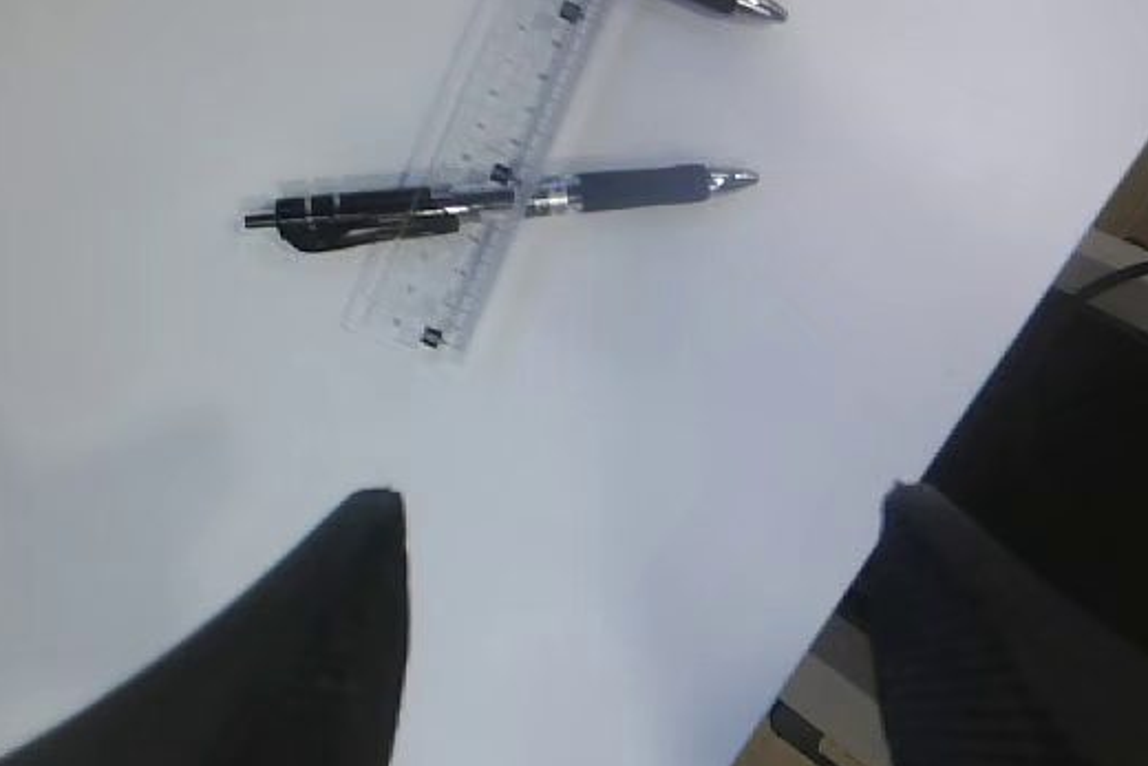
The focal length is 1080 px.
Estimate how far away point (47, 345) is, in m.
0.302
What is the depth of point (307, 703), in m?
0.087
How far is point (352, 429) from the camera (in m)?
0.315
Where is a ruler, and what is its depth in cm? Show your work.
Pixel: (424, 288)
Opposite edges: (458, 59), (565, 104)
Span in pixels = √((565 − 458)² + (104 − 59)²) = 116 px
Physical span ≈ 3.4 cm
Distance from the camera = focal length × physical span / span in pixels = 1080 × 3.4 / 116 = 31.7 cm
